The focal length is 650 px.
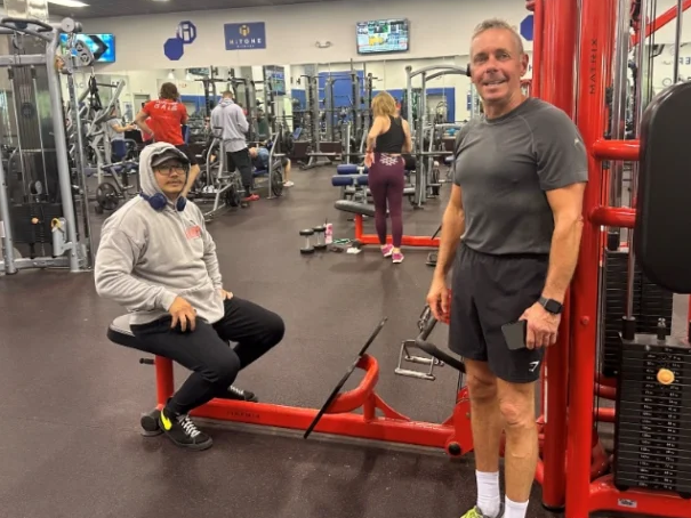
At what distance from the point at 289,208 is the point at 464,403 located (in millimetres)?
6571

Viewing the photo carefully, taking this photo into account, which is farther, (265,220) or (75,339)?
(265,220)

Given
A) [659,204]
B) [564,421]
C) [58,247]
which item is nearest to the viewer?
[659,204]

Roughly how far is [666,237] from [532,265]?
1.37 ft

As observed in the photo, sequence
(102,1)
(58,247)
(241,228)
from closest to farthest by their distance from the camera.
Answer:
(58,247), (241,228), (102,1)

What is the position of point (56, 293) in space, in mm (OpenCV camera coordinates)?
(-2147, 259, 4853)

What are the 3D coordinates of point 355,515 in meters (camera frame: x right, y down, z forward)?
(0.03, 0.83, 2.11)

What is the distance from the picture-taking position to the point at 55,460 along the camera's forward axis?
8.19ft

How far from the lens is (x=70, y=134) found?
783cm

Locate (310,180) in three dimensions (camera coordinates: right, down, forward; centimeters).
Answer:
(-64, -141, 1171)

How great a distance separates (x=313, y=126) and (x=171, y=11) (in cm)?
436

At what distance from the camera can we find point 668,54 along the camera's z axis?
35.8 ft

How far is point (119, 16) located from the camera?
15.2 m

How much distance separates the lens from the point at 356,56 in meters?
14.1

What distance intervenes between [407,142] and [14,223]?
3.31 meters

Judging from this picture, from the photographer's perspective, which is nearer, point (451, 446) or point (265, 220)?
point (451, 446)

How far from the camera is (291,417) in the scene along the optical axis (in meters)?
2.62

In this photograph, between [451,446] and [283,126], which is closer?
[451,446]

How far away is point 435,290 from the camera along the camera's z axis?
6.64ft

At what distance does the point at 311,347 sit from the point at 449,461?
4.52 ft

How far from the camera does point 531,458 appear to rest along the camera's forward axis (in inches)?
70.9

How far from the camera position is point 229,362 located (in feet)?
7.88

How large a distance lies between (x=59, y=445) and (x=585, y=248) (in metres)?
2.13
